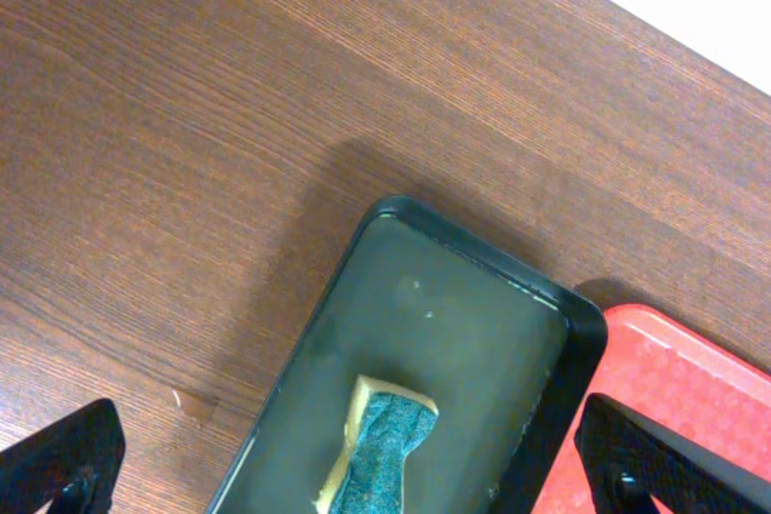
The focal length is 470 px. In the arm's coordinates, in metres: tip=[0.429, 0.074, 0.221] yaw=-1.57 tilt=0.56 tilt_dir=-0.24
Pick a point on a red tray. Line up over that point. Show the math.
Red tray: at (668, 373)
Going straight down, the gripper lands at: (304, 336)
Gap right in the picture ≈ 0.288 m
Gap up in the picture ≈ -0.031 m
Picture right, in the arm's axes = (cos(yaw), sin(yaw)) = (cos(-1.57), sin(-1.57)) = (0.001, -1.000)
Picture up, in the arm's axes = (-sin(yaw), cos(yaw)) = (1.000, 0.001)
Move = gap right × picture right + gap up × picture up = 0.288 × (0.001, -1.000) + (-0.031) × (1.000, 0.001) = (-0.031, -0.288) m
Goal = tip + move = (0.429, 0.074) + (-0.031, -0.288) = (0.398, -0.214) m
Length of the move = √((-0.031)² + (-0.288)²) = 0.290 m
Lined up before moving (within 0.02 m)? 0.290 ≥ 0.02, so no
